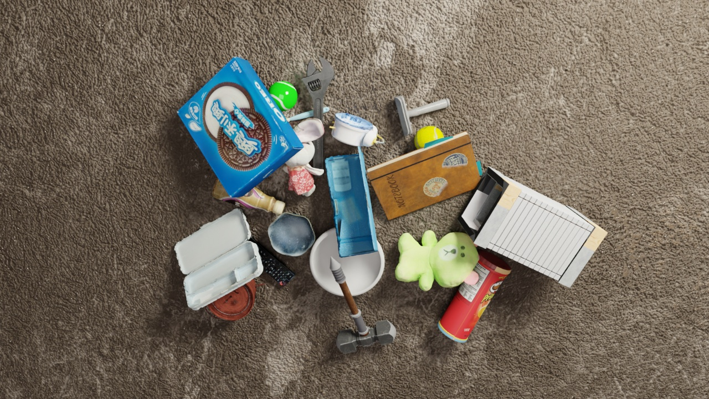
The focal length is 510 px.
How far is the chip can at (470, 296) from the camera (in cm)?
122.4
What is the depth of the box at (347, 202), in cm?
111.5
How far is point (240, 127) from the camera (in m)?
1.07
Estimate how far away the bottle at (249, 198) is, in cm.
119.1
